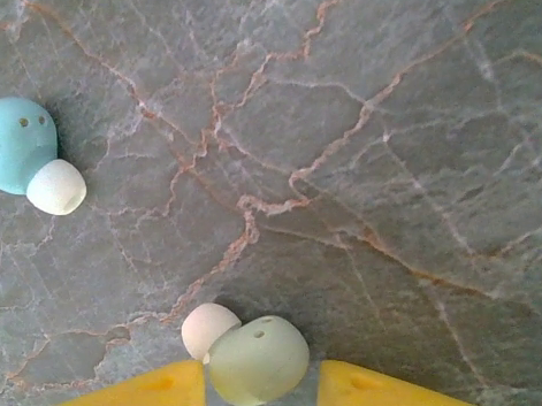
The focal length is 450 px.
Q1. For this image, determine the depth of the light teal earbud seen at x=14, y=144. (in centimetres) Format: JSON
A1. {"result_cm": 9.2}

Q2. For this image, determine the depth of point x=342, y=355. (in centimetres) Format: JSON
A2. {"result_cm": 8.8}

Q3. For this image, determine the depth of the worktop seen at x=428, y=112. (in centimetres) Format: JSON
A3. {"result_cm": 6.7}

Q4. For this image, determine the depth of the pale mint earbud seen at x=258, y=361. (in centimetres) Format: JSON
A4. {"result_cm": 8.4}

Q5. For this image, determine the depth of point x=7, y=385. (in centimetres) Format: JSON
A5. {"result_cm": 15.7}

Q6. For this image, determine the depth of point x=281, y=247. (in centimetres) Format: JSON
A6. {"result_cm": 8.6}

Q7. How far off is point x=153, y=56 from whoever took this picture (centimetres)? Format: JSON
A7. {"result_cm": 8.4}

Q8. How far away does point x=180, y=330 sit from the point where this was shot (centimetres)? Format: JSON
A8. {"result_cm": 10.6}

